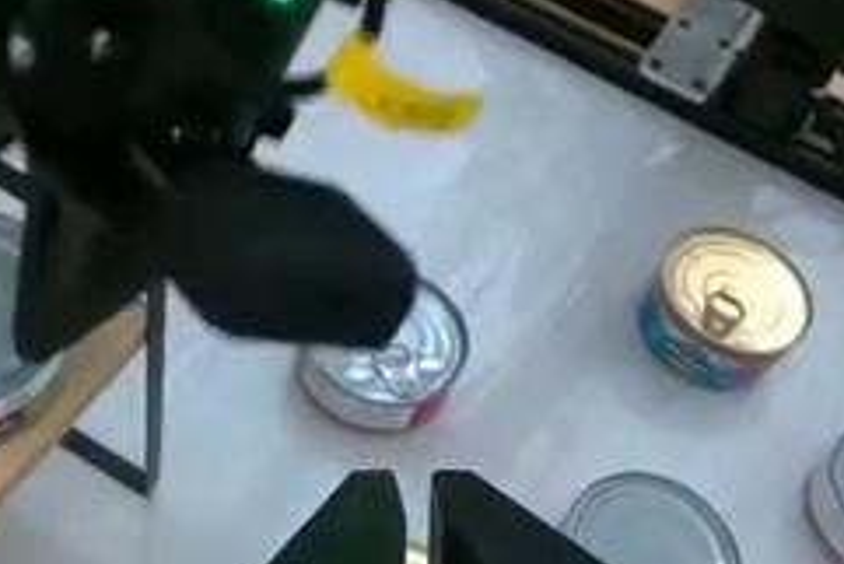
If objects were handed over in order from the top of the image to the bottom, which of the silver-lidded can at <642, 520> or the gold-lidded can at <726, 310> would be handed over last? the silver-lidded can
Which half of the picture would contain the silver-lidded can at <642, 520>, left or right, after a flip that keeps the top and bottom edges where they are? left
Which of the image's two halves, left or right, should you print if you want the silver-lidded can at <642, 520> out of the print? left
